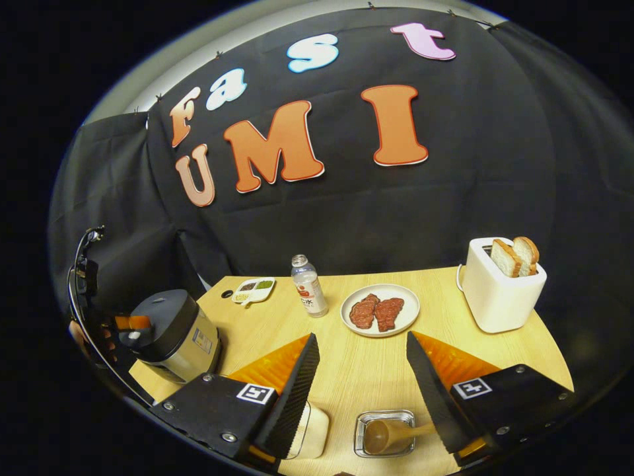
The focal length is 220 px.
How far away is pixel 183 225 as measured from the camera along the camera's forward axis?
3.591 feet

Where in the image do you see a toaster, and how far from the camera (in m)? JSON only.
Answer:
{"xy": [500, 291], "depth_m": 0.256}

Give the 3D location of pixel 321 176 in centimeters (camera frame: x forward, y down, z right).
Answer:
(66.1, -22.4, 1.1)

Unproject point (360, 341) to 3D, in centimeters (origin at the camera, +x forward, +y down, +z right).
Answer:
(43.0, 27.3, 9.2)

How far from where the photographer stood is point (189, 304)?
423mm

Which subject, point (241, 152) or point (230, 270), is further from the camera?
point (230, 270)

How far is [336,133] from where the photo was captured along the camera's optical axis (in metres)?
0.580

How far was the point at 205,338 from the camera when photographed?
416 millimetres

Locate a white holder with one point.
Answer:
(312, 433)

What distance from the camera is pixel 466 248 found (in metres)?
0.589

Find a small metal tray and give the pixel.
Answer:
[388,416]

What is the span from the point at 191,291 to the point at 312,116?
1354mm

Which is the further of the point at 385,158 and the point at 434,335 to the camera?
the point at 385,158

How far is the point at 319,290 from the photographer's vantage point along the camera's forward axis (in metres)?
0.546

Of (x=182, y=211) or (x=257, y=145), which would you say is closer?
(x=257, y=145)

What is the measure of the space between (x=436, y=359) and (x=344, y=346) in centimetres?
39.9

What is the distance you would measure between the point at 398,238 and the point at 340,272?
271 millimetres

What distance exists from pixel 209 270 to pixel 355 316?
3.519 feet

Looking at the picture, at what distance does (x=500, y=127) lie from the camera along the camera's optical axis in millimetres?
378

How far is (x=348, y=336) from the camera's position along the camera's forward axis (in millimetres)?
457
